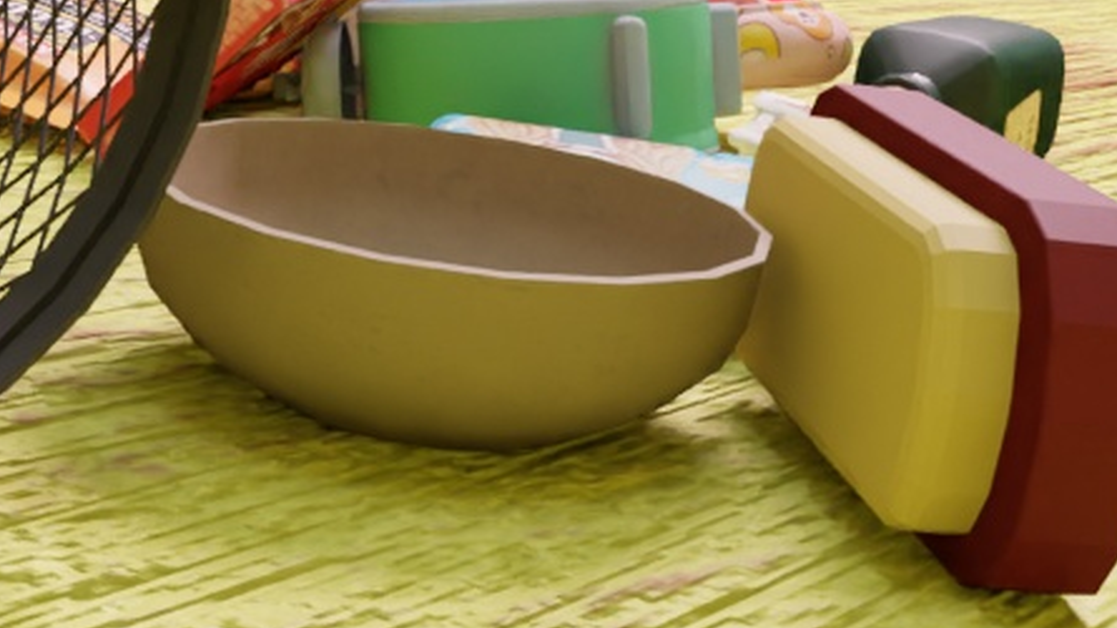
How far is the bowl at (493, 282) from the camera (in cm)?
55.0
